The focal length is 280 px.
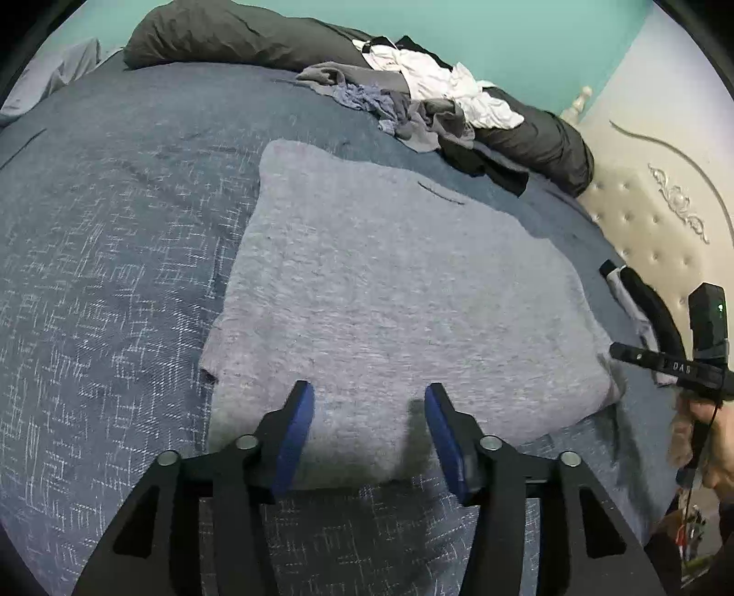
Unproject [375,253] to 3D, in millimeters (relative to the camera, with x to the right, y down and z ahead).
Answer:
(5, -44, 200)

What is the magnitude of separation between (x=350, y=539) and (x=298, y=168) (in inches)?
11.02

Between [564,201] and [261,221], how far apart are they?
1.127 metres

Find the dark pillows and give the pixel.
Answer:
[220, 36]

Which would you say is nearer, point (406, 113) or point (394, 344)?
point (394, 344)

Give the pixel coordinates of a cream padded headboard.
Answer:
[651, 220]

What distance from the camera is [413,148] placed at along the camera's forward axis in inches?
18.83

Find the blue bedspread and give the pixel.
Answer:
(114, 251)

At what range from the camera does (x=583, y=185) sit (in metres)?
0.858

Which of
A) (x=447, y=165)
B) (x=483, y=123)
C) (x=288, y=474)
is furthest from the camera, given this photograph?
(x=483, y=123)

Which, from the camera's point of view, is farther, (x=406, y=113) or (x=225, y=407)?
(x=406, y=113)

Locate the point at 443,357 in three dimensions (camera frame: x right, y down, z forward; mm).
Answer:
(47, 27, 172)

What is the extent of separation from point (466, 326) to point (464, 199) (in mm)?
219

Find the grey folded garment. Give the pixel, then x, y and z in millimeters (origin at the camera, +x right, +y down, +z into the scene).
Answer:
(389, 298), at (13, -10, 181)

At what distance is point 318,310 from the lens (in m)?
0.153

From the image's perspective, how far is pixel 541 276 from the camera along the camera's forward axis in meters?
0.302

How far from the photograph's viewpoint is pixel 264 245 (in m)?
0.163

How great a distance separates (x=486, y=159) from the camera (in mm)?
622

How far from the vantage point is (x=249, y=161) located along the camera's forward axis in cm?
24.9

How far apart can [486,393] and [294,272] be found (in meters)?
0.142

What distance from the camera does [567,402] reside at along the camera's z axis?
0.197 m
